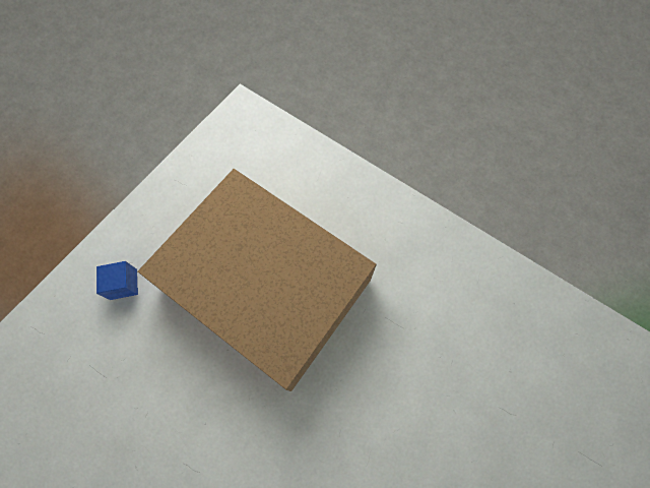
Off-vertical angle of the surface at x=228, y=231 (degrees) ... 90°
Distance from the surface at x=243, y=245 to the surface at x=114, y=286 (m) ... 0.189 meters
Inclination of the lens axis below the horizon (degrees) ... 69°
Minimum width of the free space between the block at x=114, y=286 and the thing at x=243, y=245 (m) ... 0.031 meters
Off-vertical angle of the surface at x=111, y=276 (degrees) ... 90°
